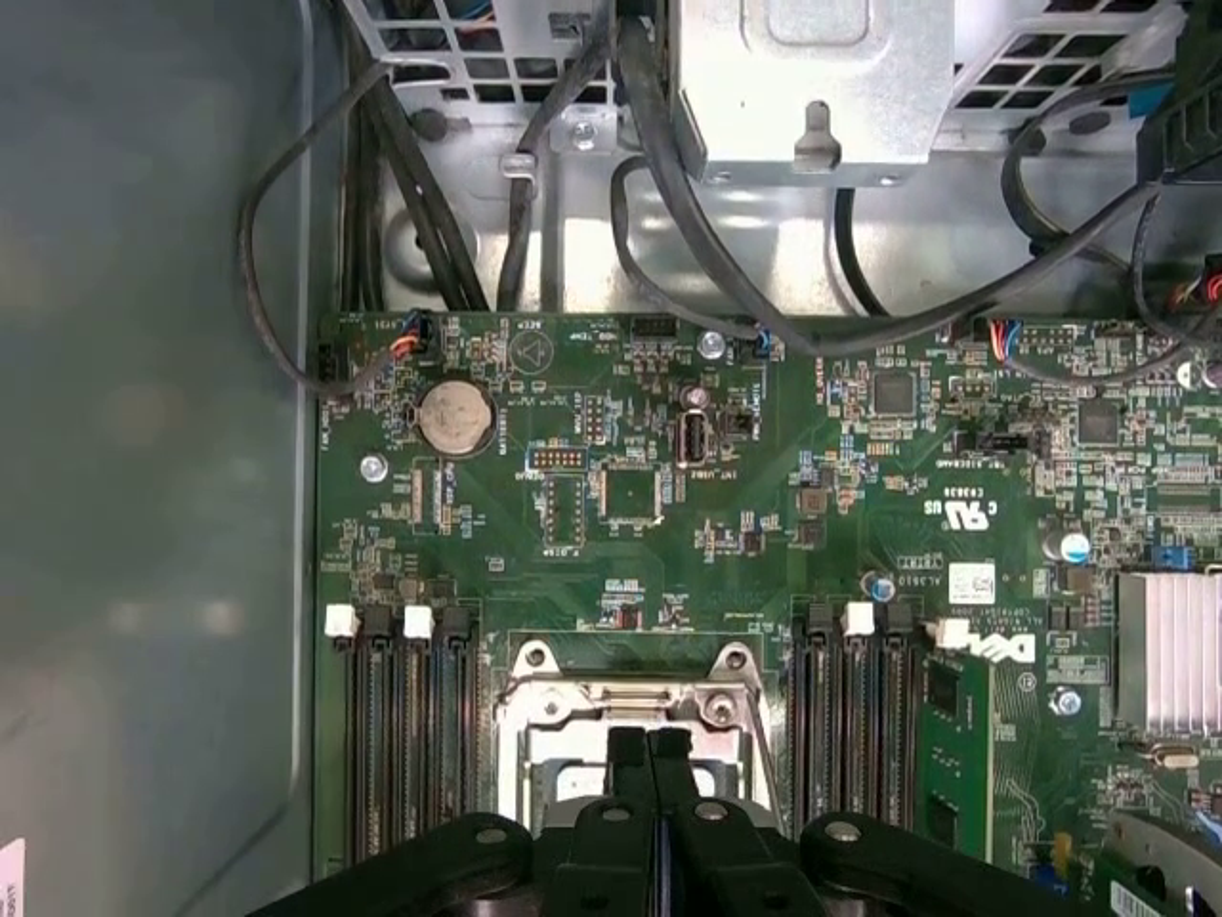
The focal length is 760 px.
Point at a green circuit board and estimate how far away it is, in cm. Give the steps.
Location: (608, 488)
Opposite edges: (318, 590), (1114, 611)
Size in pixels = √((1114 - 318)² + (611 - 590)²) = 796 px
Real size ≈ 22.4 cm
Depth = focal length · real size / size in pixels = 760 · 22.4 / 796 = 21.4 cm
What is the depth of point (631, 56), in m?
0.146
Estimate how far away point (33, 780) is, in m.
0.113
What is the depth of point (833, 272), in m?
0.226
